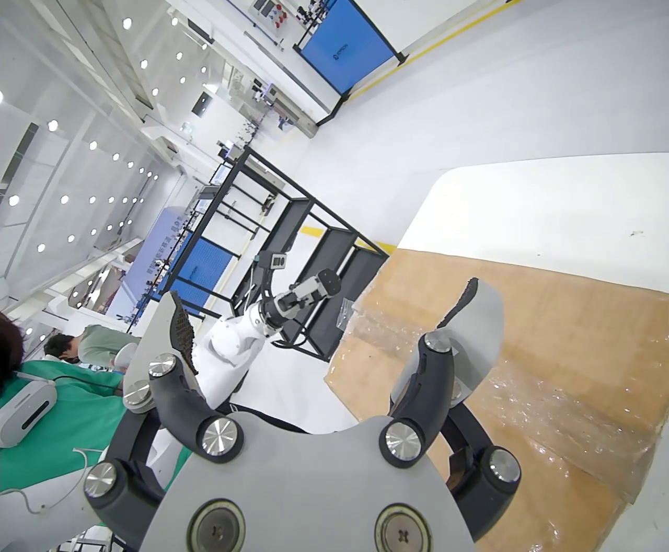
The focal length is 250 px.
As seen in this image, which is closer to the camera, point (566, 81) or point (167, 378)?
point (167, 378)

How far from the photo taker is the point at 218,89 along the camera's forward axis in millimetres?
4884

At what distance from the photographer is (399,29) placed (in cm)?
260.3

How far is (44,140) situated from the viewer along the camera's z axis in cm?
307.1

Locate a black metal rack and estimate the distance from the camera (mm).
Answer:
[329,252], 1761 mm

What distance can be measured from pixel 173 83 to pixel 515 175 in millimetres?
6239

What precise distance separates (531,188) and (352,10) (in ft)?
12.228

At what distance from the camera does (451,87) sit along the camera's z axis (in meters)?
1.956

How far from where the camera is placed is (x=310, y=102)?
4331mm

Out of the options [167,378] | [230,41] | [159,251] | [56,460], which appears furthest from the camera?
[159,251]

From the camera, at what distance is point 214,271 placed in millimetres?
4544

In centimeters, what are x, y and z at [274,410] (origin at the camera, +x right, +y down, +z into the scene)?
(-33.8, 110.8, 199.1)

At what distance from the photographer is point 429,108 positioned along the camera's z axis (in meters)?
2.081

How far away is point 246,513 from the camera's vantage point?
0.046m

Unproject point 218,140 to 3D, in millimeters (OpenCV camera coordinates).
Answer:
(-2039, -2665, 5141)

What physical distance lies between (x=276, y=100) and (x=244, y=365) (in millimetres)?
5123

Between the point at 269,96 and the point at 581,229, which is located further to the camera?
the point at 269,96

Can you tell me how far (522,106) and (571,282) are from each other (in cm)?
176.6
